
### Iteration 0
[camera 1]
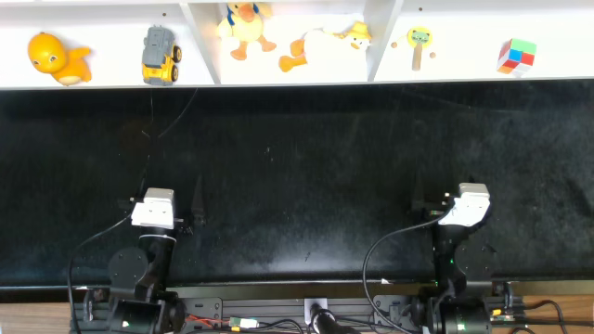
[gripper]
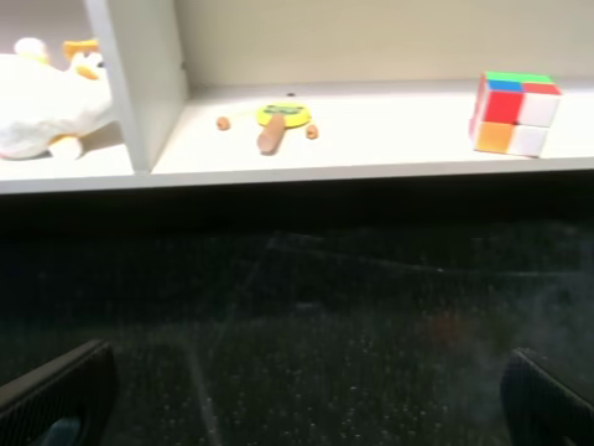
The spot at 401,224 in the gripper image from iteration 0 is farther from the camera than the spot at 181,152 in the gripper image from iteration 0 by six centimetres.

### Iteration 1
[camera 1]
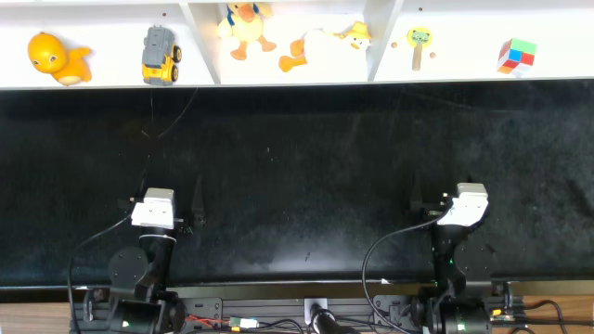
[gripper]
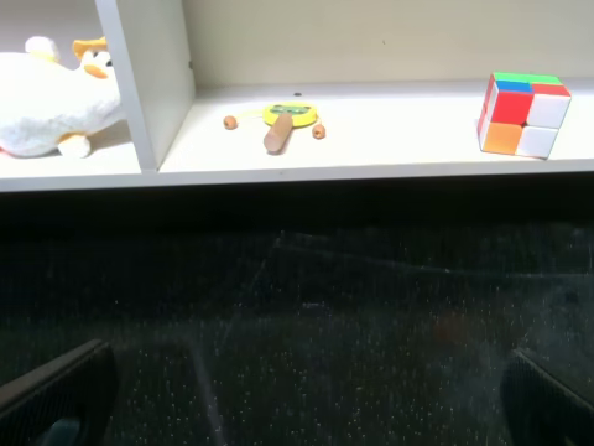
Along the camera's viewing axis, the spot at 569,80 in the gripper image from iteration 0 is forty-five centimetres out.
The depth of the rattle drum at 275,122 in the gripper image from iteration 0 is thirty-five centimetres.
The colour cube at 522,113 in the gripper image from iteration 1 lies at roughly twenty-eight centimetres from the camera.
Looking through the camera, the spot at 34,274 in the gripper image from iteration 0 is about thirty-five centimetres away.
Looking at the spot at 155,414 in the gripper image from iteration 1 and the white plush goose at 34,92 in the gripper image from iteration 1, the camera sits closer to the spot at 155,414 in the gripper image from iteration 1.
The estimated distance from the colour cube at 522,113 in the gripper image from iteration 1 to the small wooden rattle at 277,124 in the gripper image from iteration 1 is nineteen centimetres.
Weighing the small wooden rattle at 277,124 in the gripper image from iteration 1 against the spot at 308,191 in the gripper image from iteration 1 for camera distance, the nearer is the small wooden rattle at 277,124 in the gripper image from iteration 1.
